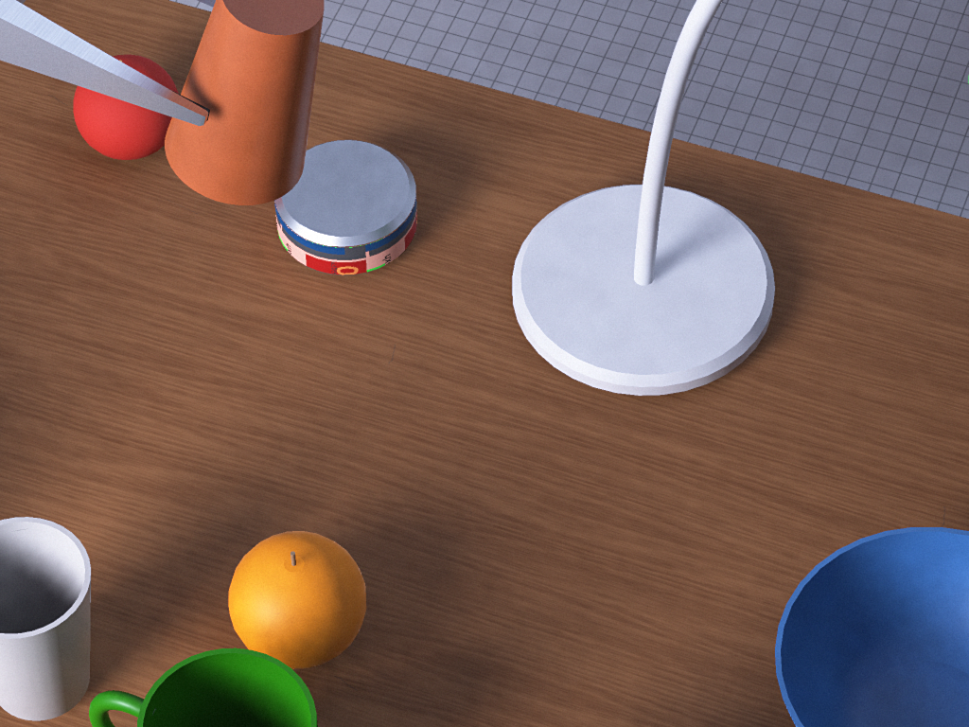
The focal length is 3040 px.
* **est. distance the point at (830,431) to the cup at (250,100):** 0.4m
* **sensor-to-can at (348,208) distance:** 1.8m
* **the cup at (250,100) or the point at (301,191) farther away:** the point at (301,191)
